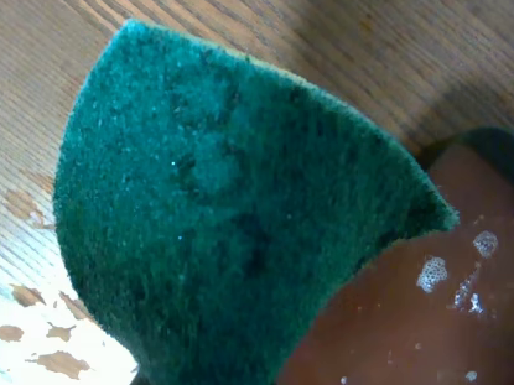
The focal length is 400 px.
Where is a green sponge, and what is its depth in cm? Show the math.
Location: (239, 190)
Endpoints: (95, 316), (322, 91)
Span in the image = √((322 - 95)² + (316 - 91)²) = 320 px
True span ≈ 5.5 cm
Depth = focal length · true span / span in the image = 400 · 5.5 / 320 = 6.9 cm
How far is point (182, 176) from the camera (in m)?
0.07
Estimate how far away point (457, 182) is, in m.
0.26
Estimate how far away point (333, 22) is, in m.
0.25
